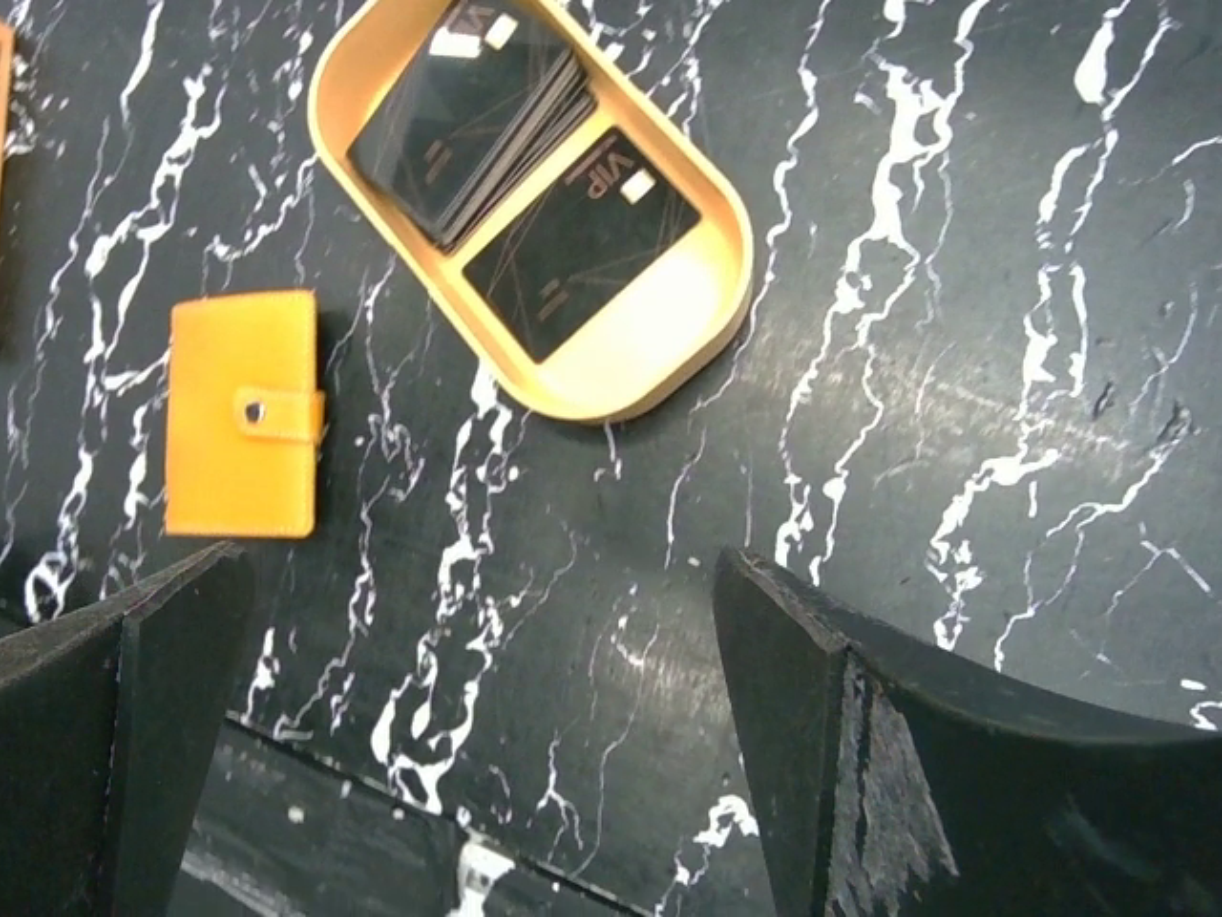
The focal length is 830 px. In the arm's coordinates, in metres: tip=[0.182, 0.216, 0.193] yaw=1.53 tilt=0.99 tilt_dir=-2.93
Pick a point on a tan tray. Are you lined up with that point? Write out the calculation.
Tan tray: at (669, 323)
Going straight down, the gripper lands at: (656, 543)
Offset right in the image: about 0.009 m
Offset up in the image: about 0.083 m
Image right, in the arm's axes = (cos(yaw), sin(yaw)) = (cos(1.53), sin(1.53)) = (0.041, 0.999)
Image up, in the arm's axes = (-sin(yaw), cos(yaw)) = (-0.999, 0.041)
Move = offset right * image right + offset up * image up = 0.009 * (0.041, 0.999) + 0.083 * (-0.999, 0.041) = (-0.083, 0.012) m
Goal = tip + move = (0.182, 0.216) + (-0.083, 0.012) = (0.099, 0.228) m
Distance to move = sqrt((-0.083)^2 + 0.012^2) = 0.084 m
Lined up (within 0.02 m)? 0.084 >= 0.02, so no
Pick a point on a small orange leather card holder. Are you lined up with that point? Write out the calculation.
Small orange leather card holder: at (247, 400)
Going straight down, the gripper lands at: (656, 543)
Offset right in the image: about -0.170 m
Offset up in the image: about 0.061 m
Image right, in the arm's axes = (cos(yaw), sin(yaw)) = (cos(1.53), sin(1.53)) = (0.041, 0.999)
Image up, in the arm's axes = (-sin(yaw), cos(yaw)) = (-0.999, 0.041)
Move = offset right * image right + offset up * image up = -0.170 * (0.041, 0.999) + 0.061 * (-0.999, 0.041) = (-0.068, -0.167) m
Goal = tip + move = (0.182, 0.216) + (-0.068, -0.167) = (0.114, 0.049) m
Distance to move = sqrt((-0.068)^2 + (-0.167)^2) = 0.180 m
Lined up (within 0.02 m)? 0.180 >= 0.02, so no
